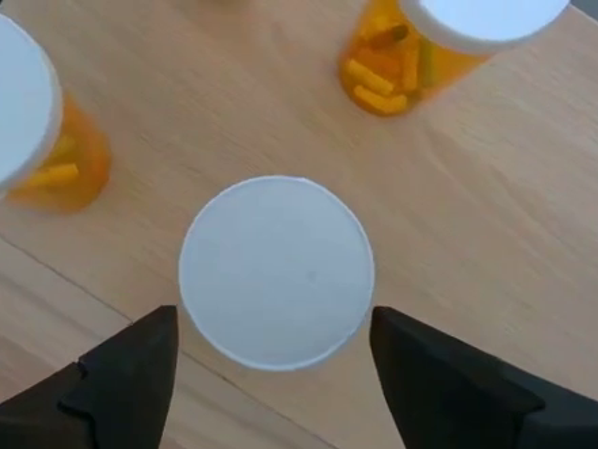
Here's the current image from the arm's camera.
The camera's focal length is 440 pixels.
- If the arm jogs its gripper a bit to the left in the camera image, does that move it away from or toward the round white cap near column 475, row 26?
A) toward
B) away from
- B
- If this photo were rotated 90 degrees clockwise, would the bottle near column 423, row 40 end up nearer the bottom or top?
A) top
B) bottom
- B
